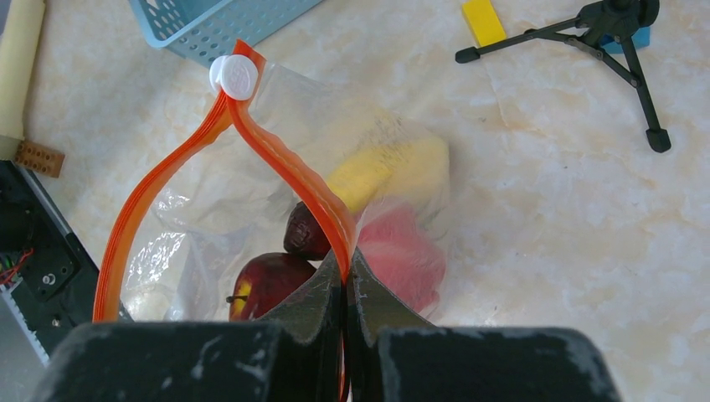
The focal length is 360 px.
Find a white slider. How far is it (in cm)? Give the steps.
Position in the image: (234, 77)
Edge pixels: (210, 71), (256, 81)
Size in pixels = √((256 − 210)² + (81 − 71)²) = 47 px
Actual size ≈ 1.6 cm
Depth = focal length × actual size ÷ size in pixels = 360 × 1.6 ÷ 47 = 12.3 cm
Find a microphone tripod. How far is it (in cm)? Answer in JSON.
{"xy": [619, 42], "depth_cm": 28.1}
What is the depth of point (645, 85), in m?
0.29
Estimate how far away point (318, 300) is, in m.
0.09
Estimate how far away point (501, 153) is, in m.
0.34
